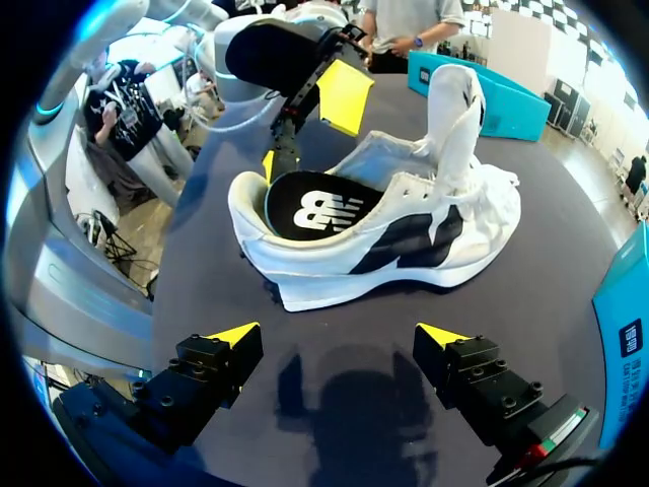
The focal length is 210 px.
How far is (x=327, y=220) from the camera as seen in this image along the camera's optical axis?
15.9 cm

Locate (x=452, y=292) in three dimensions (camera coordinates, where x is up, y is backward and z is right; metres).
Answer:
(-0.044, -0.193, 0.117)

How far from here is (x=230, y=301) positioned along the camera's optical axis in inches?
8.27

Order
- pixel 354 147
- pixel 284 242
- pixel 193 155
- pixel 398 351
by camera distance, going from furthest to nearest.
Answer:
pixel 193 155
pixel 354 147
pixel 398 351
pixel 284 242

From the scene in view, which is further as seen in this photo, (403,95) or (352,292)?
(403,95)

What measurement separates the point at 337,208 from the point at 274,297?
0.11 m

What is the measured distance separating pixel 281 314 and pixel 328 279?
6.7 centimetres

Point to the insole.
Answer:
(305, 208)

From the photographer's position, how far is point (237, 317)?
201mm

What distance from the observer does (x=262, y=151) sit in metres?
0.36

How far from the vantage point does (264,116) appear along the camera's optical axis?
1.544 ft

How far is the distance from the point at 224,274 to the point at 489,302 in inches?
11.89

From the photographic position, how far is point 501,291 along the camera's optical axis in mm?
184

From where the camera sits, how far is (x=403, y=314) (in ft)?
0.62

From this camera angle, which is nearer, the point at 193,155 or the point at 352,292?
the point at 352,292

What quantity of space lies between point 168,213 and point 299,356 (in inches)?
81.00

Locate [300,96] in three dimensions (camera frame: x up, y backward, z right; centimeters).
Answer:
(13.2, -14.8, -3.3)

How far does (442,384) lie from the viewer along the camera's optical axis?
0.219 ft
